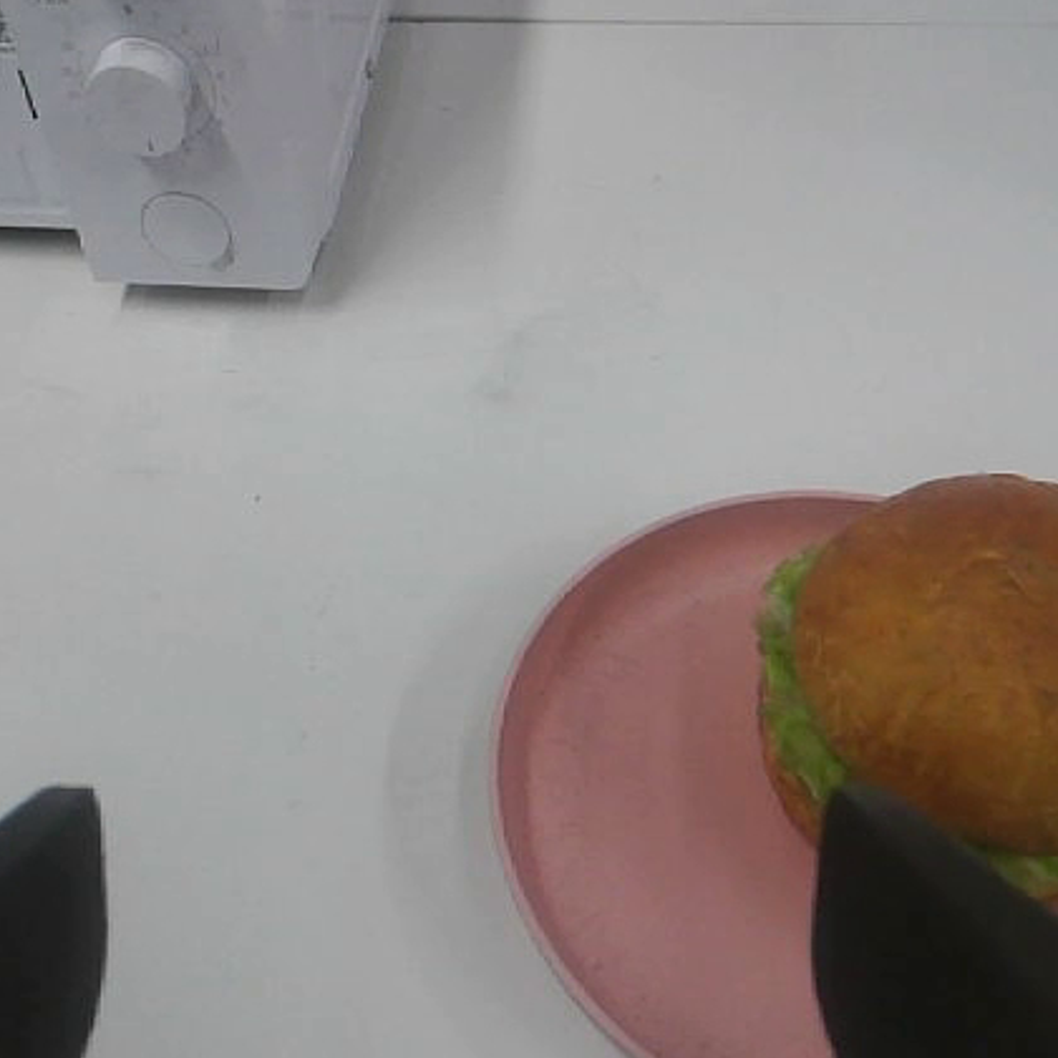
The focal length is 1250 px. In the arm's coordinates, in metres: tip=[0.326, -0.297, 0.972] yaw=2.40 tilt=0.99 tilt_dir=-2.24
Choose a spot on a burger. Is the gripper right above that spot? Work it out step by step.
Burger: pixel (993, 656)
Where the gripper would land: below the image
Error right in the image ~ 0.117 m
Error up in the image ~ 0.112 m
Image right, in the arm's axes = (cos(yaw), sin(yaw)) = (cos(2.40), sin(2.40)) = (-0.737, 0.675)
Image up, in the arm's axes = (-sin(yaw), cos(yaw)) = (-0.675, -0.737)
Move = error right * image right + error up * image up = 0.117 * (-0.737, 0.675) + 0.112 * (-0.675, -0.737) = (-0.162, -0.004) m
Goal = tip + move = (0.326, -0.297) + (-0.162, -0.004) = (0.164, -0.301) m
Distance to move = sqrt((-0.162)**2 + (-0.004)**2) = 0.162 m
Lined up (within 0.02 m)? 0.162 >= 0.02, so no
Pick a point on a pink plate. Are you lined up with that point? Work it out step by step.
Pink plate: pixel (628, 774)
Where the gripper would land: below the image
Error right in the image ~ 0.032 m
Error up in the image ~ 0.122 m
Image right, in the arm's axes = (cos(yaw), sin(yaw)) = (cos(2.40), sin(2.40)) = (-0.737, 0.675)
Image up, in the arm's axes = (-sin(yaw), cos(yaw)) = (-0.675, -0.737)
Move = error right * image right + error up * image up = 0.032 * (-0.737, 0.675) + 0.122 * (-0.675, -0.737) = (-0.106, -0.068) m
Goal = tip + move = (0.326, -0.297) + (-0.106, -0.068) = (0.220, -0.365) m
Distance to move = sqrt((-0.106)**2 + (-0.068)**2) = 0.126 m
Lined up (within 0.02 m)? 0.126 >= 0.02, so no
